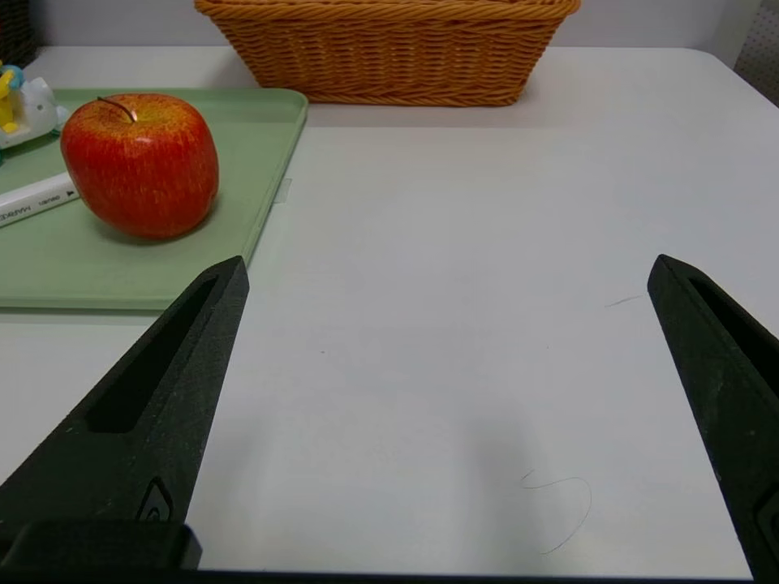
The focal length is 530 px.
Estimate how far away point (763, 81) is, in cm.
96.4
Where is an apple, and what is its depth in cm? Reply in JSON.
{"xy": [139, 151], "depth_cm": 26.2}
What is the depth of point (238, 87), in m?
0.491
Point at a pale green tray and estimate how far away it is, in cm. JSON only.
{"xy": [52, 262], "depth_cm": 29.4}
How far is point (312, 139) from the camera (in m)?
0.410
